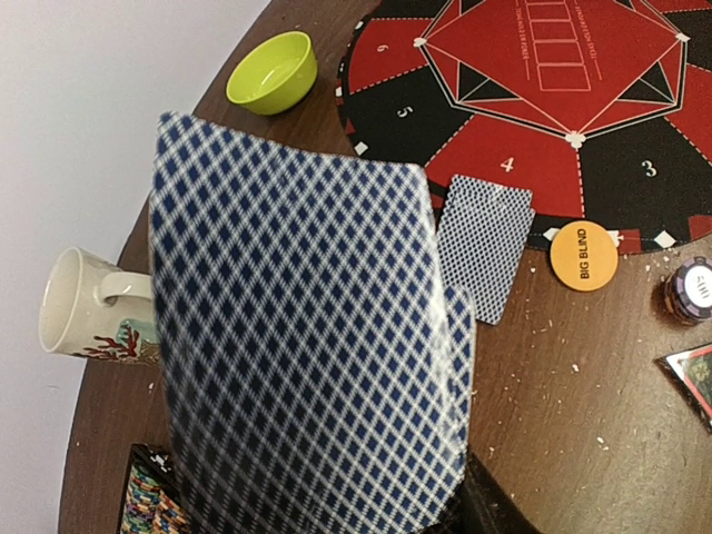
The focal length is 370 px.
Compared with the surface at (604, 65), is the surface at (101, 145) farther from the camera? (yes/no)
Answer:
Yes
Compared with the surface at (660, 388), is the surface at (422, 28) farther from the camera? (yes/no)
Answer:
Yes
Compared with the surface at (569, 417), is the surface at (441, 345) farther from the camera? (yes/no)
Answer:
No
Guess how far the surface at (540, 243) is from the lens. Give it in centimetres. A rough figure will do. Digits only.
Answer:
24
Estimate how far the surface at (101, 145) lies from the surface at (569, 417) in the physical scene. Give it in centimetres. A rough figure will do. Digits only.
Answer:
59
